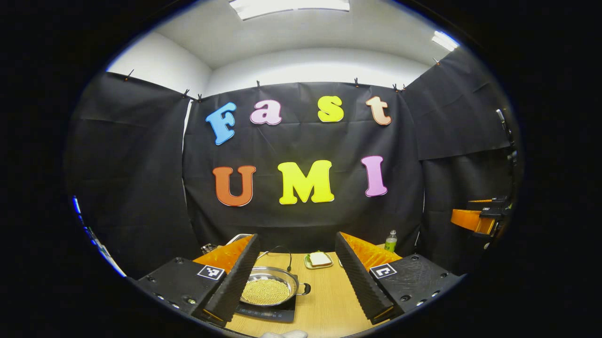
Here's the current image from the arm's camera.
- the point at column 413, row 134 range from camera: 0.891 m.
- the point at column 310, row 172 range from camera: 0.941 m.
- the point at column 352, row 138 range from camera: 0.950 m.
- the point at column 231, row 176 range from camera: 0.921 m.
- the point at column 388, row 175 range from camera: 0.899 m.
